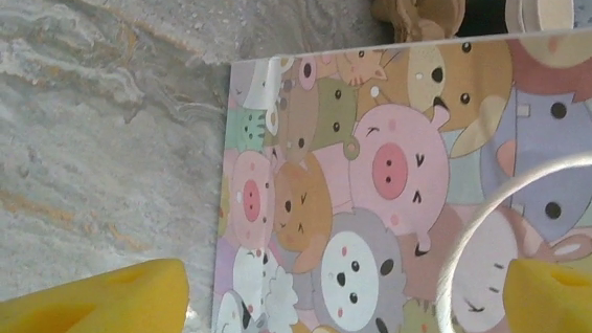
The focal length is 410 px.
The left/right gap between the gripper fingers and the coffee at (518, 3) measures 17 centimeters right.
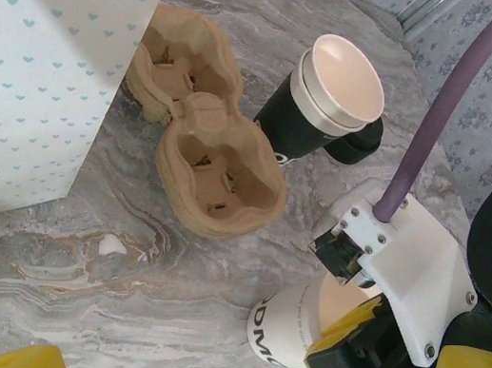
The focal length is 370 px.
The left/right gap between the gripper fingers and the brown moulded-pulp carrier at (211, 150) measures 3 centimeters left.
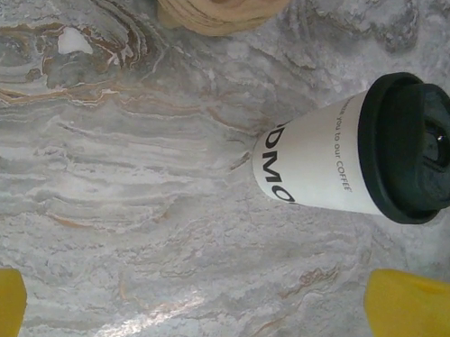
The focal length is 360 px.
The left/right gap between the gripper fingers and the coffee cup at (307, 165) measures 7 centimeters right.
